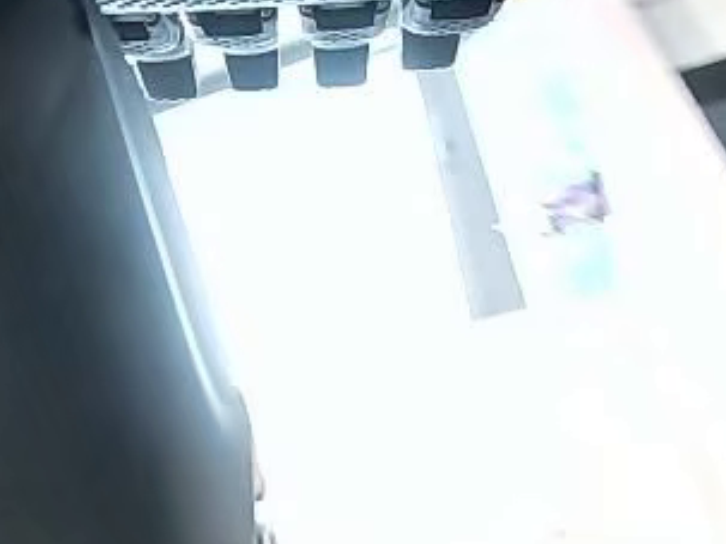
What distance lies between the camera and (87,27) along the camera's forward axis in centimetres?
5.1

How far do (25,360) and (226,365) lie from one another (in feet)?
0.089

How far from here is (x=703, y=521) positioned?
3.113ft

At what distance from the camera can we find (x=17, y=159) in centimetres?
4.6

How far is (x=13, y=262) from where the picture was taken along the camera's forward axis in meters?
0.047

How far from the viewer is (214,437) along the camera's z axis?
0.215 feet

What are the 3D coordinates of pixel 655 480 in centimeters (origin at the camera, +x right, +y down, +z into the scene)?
(36.9, 26.1, 98.8)

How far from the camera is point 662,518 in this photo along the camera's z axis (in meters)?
0.965

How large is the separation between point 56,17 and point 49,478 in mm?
33

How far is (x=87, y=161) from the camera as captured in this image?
50mm

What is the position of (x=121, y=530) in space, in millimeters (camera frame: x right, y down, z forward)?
(-19, 20, 58)

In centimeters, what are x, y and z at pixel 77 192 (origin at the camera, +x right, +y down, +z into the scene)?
(-2.0, -0.6, 5.0)

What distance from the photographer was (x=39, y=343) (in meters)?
0.050

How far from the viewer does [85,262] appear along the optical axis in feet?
0.168
